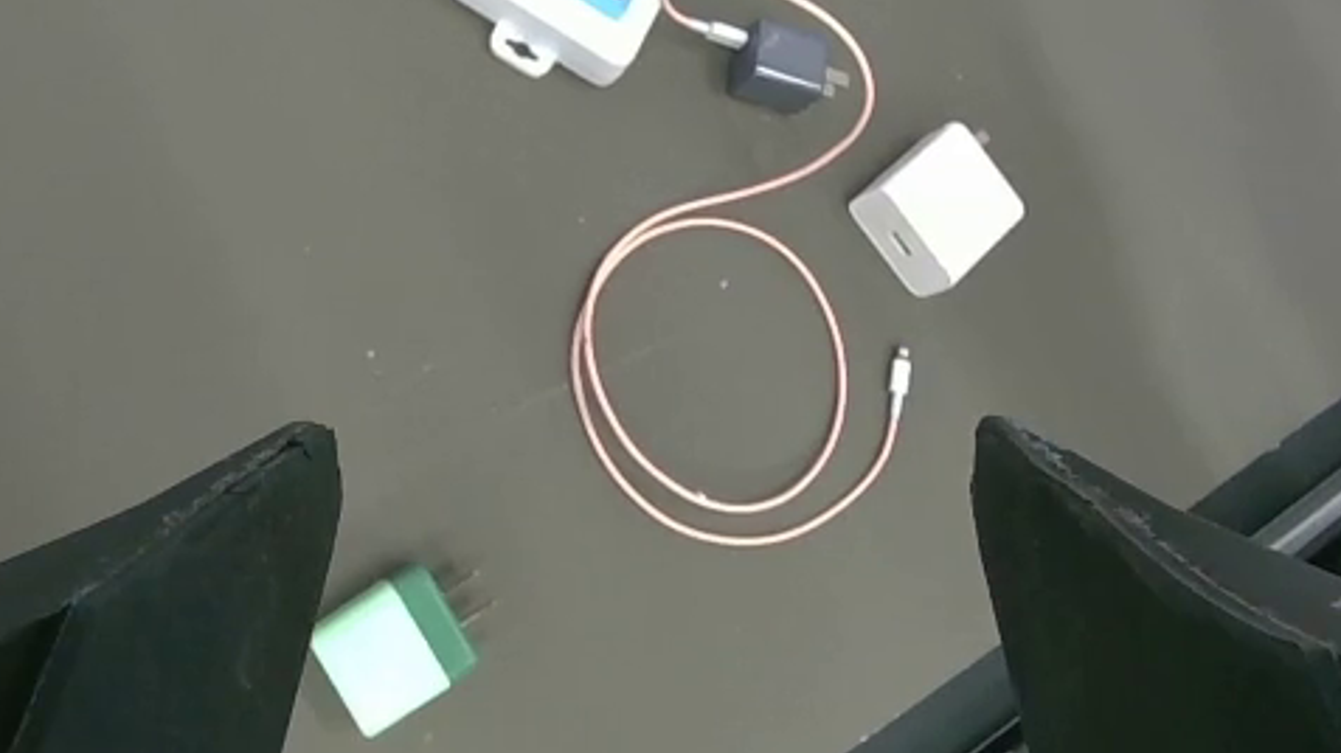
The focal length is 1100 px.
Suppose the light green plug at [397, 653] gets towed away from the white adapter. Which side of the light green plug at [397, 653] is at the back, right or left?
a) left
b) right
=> b)
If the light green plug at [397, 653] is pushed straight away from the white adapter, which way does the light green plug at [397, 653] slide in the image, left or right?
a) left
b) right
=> a)
